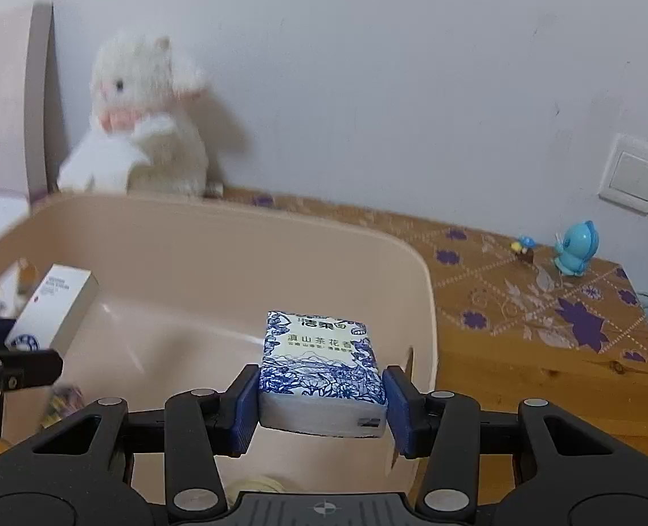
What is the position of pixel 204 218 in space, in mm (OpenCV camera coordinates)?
(-86, -32, 296)

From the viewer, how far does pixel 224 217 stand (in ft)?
0.96

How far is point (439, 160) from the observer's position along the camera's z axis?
50.0 cm

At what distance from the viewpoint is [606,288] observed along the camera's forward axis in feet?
1.49

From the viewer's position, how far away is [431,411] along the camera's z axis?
9.9 centimetres

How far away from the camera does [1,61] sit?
45.5 cm

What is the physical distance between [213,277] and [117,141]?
19.9 cm

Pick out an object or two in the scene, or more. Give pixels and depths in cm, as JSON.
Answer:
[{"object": "blue-and-white tissue pack", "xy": [322, 372], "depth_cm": 13.2}, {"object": "blue figurine", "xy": [578, 246], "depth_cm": 44.3}, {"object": "wooden table", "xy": [526, 335], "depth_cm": 38.1}]

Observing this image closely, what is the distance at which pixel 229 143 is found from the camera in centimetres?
54.7

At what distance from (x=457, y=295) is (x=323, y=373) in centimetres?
32.2

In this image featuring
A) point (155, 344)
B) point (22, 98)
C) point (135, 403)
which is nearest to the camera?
point (135, 403)

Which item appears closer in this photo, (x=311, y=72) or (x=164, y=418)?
(x=164, y=418)

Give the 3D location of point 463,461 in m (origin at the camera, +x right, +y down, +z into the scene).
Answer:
(0.025, 0.035, 0.067)

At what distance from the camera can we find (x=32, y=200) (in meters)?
0.54

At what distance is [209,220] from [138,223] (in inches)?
2.51

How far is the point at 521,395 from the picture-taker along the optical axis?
0.32 metres

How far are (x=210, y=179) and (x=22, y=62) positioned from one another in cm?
35.1

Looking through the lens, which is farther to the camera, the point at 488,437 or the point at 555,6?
the point at 555,6
